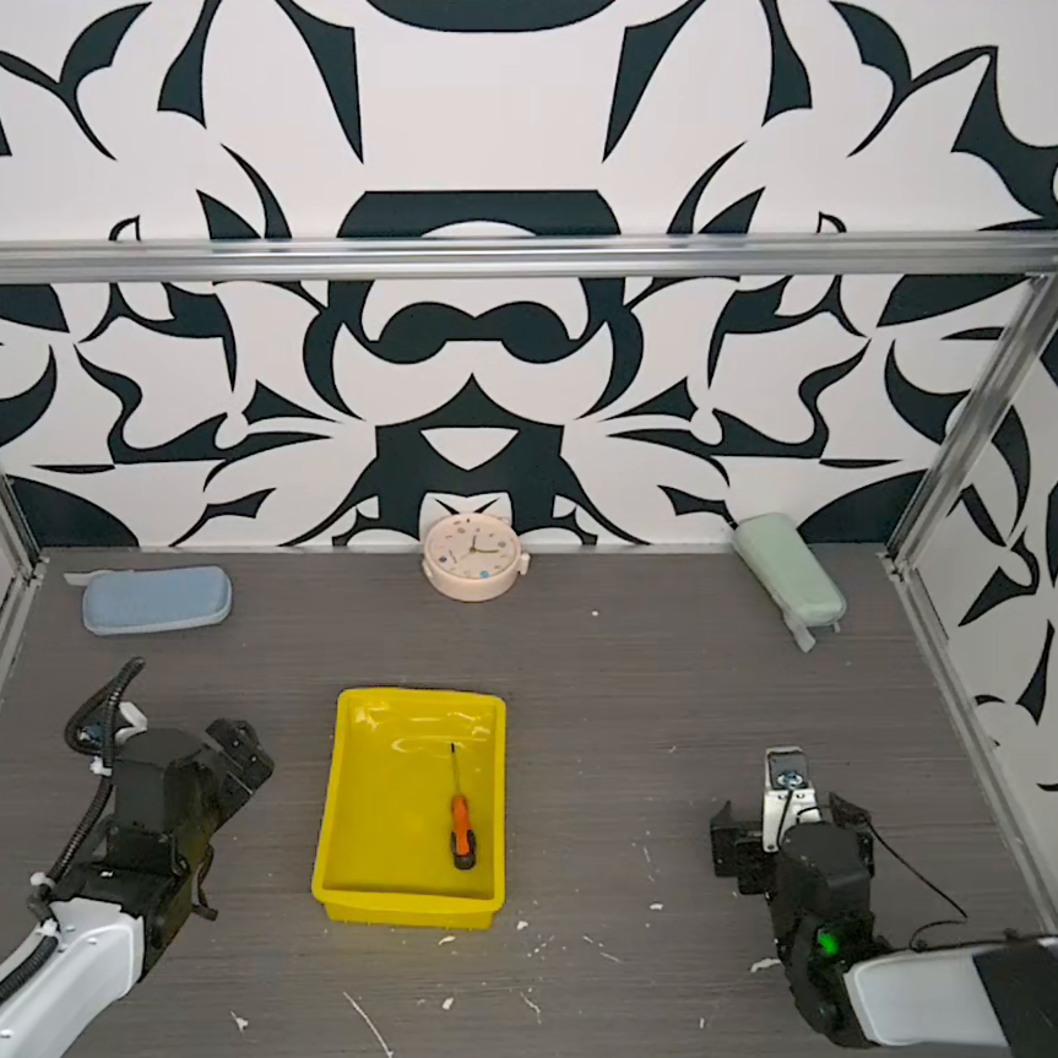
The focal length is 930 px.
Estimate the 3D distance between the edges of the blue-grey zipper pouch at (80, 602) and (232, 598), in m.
0.19
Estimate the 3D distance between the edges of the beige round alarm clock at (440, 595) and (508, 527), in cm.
13.5
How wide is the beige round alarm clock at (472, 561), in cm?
13.2
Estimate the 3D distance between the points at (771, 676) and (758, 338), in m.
0.40
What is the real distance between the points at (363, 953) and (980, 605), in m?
0.84
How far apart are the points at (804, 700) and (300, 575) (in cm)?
64.5
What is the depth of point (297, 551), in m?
1.27
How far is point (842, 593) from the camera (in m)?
1.16
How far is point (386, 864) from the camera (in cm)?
93.9
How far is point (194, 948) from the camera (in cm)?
89.7
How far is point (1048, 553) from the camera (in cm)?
101.2
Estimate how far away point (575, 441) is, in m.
1.16
